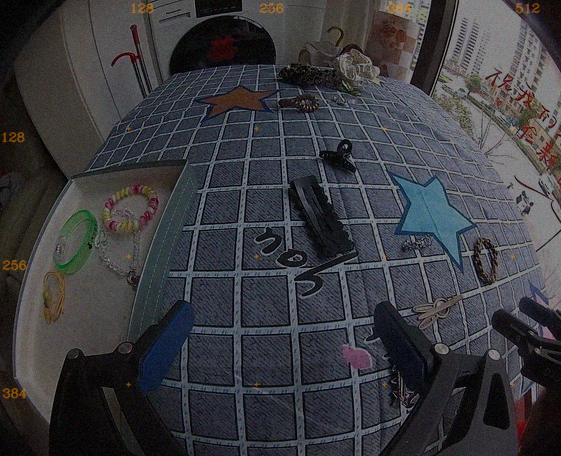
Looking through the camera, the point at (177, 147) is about 239 millimetres away.
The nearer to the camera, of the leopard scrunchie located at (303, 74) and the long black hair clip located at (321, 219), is the long black hair clip.
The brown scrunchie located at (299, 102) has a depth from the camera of 272 millimetres.
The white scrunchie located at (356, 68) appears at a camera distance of 308 millimetres.
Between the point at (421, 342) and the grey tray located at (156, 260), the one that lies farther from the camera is the grey tray located at (156, 260).
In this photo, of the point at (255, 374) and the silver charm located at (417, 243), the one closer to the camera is the point at (255, 374).
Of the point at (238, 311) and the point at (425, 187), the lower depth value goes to the point at (238, 311).
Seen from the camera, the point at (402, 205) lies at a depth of 198 millimetres.
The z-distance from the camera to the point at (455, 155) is 263 millimetres.
